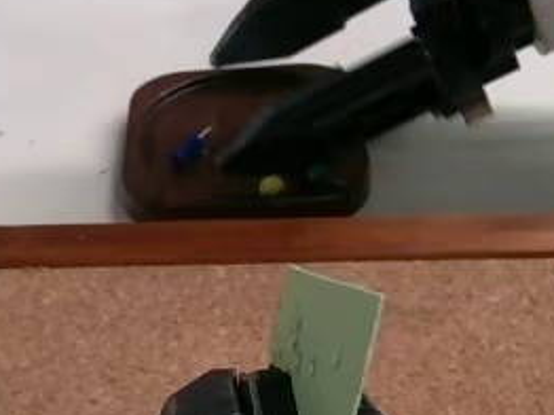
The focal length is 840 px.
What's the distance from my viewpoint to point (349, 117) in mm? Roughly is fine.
288 millimeters

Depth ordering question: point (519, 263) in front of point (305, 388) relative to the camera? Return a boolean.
False

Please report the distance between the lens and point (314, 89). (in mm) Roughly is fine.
293 millimeters

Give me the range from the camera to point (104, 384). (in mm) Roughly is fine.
231 millimeters

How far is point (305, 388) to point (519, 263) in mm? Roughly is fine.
200 millimeters

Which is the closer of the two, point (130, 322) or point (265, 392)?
Point (265, 392)

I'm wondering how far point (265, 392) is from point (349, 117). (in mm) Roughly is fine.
214 millimeters

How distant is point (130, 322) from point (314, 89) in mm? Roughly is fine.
102 millimeters

